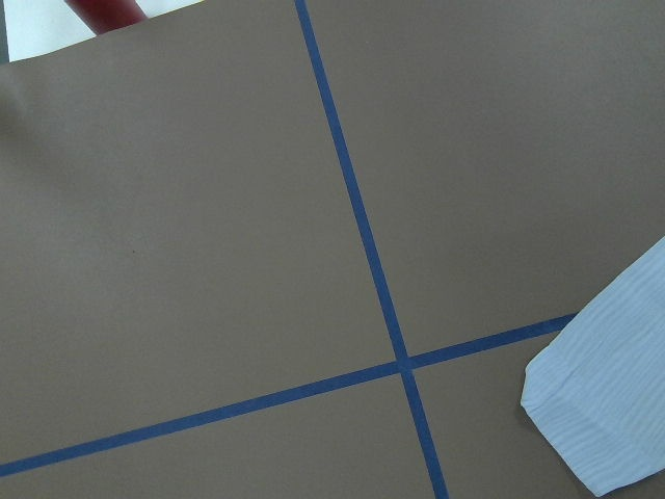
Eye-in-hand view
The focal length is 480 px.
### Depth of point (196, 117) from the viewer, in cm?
approximately 46.5 cm

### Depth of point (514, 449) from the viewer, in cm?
approximately 36.8 cm

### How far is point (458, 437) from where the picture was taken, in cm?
approximately 37.5 cm

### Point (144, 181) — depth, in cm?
approximately 45.8 cm

